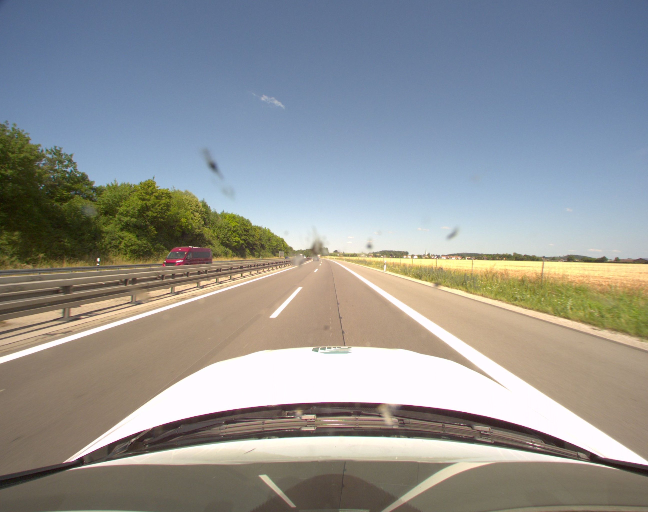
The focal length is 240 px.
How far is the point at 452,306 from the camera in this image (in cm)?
708

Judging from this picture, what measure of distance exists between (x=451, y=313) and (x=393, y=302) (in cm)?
184

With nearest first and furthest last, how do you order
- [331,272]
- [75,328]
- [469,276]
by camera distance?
1. [75,328]
2. [469,276]
3. [331,272]

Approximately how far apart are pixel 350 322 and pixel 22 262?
2793cm

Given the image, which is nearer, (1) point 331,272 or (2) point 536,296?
(2) point 536,296

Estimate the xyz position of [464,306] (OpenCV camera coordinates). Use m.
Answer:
(3.95, 1.48, 7.05)

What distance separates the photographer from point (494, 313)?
20.2 feet

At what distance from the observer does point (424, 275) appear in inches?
623

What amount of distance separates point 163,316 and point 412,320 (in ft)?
20.9

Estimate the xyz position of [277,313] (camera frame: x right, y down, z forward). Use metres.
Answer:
(-1.38, 1.56, 6.55)

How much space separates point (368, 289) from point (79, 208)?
3056 cm

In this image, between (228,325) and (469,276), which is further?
(469,276)

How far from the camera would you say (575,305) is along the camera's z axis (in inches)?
259

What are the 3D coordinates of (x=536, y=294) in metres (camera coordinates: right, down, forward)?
(6.97, 1.31, 8.13)

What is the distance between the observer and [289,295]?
31.3 ft

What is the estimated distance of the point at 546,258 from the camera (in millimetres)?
9964

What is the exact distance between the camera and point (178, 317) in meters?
6.26

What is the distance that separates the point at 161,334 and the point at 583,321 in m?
9.44

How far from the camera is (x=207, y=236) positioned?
50.8 meters

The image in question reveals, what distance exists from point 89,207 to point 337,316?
34741mm

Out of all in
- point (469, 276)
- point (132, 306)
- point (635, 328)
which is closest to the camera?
point (635, 328)

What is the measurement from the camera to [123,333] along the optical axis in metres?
4.99

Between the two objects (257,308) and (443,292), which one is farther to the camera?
(443,292)
